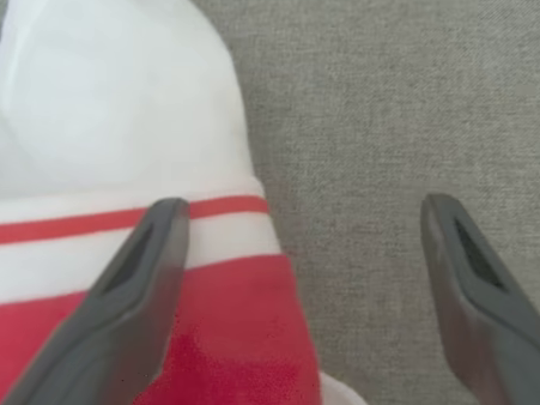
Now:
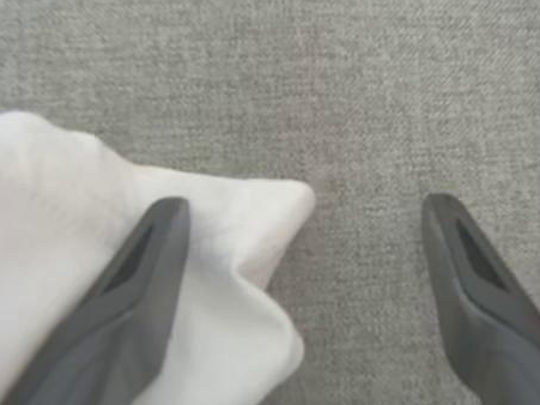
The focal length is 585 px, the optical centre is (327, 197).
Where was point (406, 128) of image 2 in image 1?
out of view
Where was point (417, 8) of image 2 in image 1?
out of view
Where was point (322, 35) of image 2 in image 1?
out of view
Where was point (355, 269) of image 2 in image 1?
out of view
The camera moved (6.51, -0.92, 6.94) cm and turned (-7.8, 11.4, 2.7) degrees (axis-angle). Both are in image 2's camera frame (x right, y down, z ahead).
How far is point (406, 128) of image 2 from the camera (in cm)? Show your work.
In image 1: out of view, so can't triangulate
Depth ≈ 11.2 cm
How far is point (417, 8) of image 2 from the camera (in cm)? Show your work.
In image 1: out of view, so can't triangulate
Depth ≈ 11.7 cm
